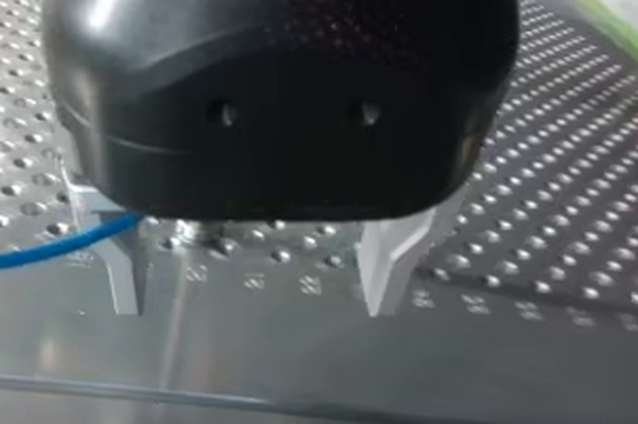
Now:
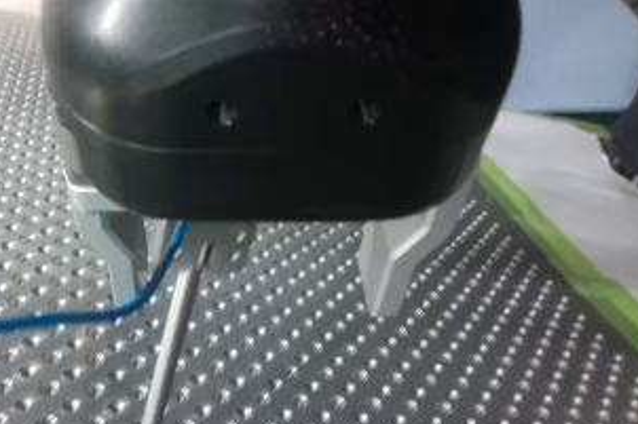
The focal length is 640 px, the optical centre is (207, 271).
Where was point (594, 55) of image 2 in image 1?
out of view
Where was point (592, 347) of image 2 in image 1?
out of view
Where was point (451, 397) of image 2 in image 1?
[566, 213]
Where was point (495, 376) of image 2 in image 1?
[622, 201]
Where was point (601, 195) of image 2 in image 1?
out of view
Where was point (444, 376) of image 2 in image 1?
[560, 195]
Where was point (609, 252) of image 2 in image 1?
out of view
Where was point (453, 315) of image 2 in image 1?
[573, 145]
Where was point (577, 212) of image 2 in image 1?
out of view
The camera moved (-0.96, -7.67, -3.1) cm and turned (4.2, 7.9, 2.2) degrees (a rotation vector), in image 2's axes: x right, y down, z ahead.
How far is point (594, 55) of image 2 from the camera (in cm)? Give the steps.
In image 1: out of view, so can't triangulate
Estimated depth ≈ 99.0 cm
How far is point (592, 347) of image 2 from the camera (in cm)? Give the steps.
In image 1: out of view, so can't triangulate
Estimated depth ≈ 41.5 cm
